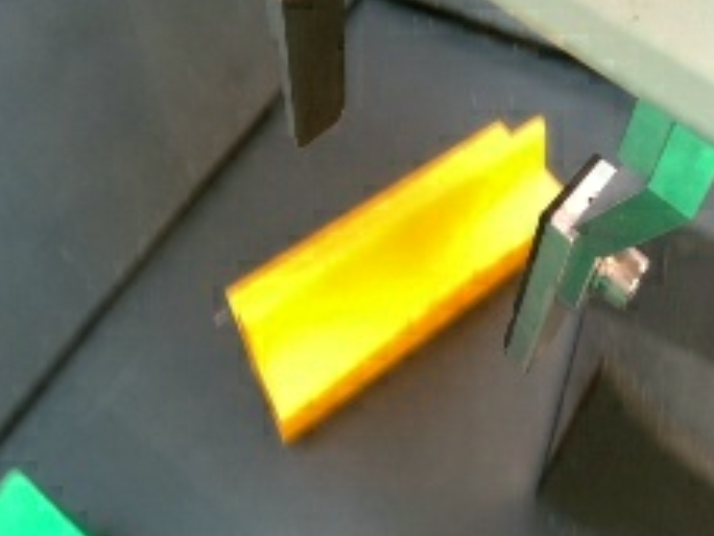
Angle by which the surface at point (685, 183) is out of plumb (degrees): 8
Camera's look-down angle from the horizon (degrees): 49
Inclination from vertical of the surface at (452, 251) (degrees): 73
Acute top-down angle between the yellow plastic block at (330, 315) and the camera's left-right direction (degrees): 31
